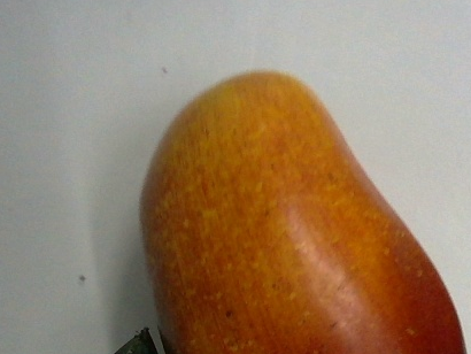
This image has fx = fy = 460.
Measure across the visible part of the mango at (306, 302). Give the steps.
Physical size ≈ 5.7 cm
Endpoints: (159, 331), (439, 276)
Size in the image = √((439 - 159)² + (331 - 276)²) = 285 px
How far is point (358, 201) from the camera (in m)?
0.09
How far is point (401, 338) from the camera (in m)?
0.08
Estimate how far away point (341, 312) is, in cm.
7.6
